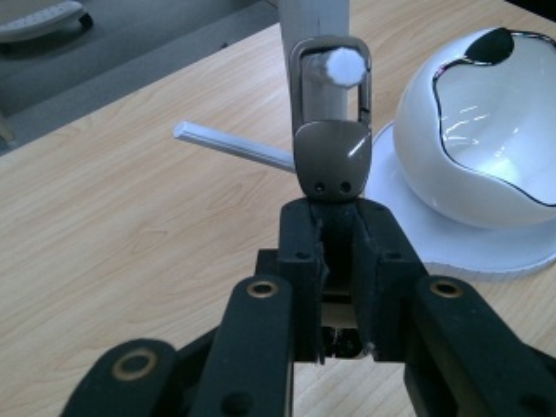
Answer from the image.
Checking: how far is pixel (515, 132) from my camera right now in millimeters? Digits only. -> 283
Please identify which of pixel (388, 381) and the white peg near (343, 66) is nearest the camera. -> white peg near (343, 66)
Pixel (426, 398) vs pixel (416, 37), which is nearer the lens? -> pixel (426, 398)
